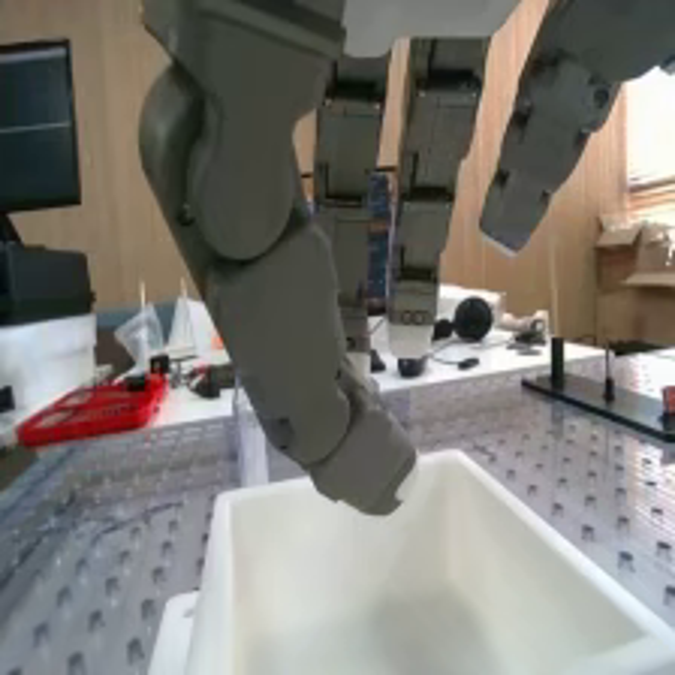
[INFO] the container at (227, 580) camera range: 5.1 in
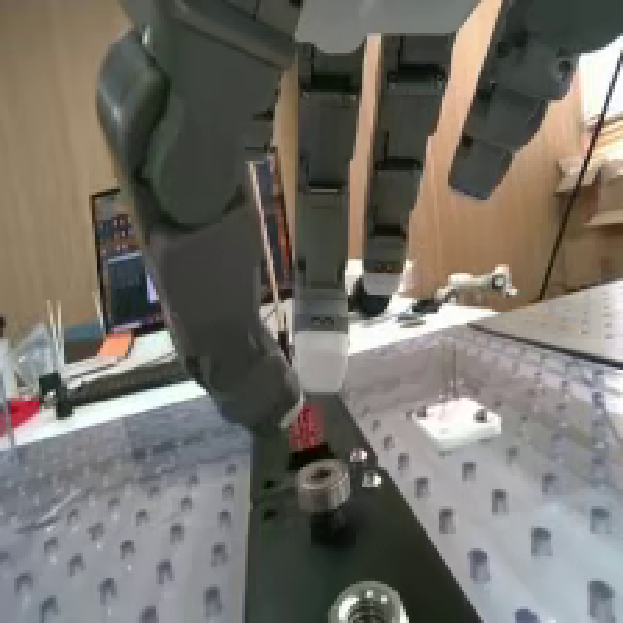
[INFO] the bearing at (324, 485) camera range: 6.0 in
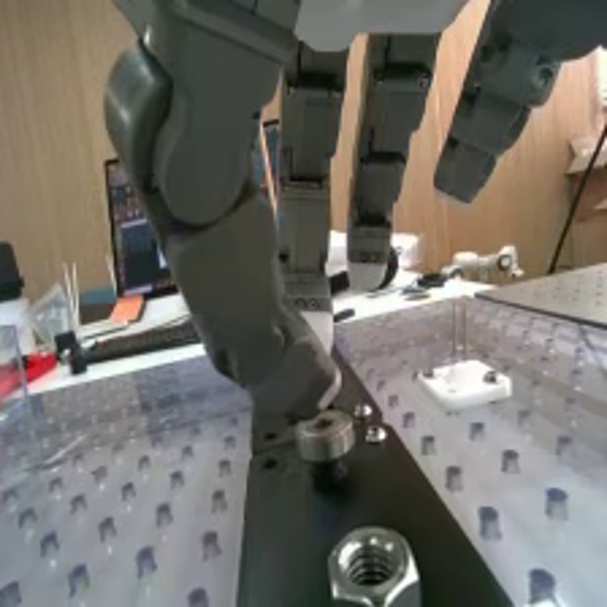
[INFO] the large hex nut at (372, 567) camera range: 3.4 in
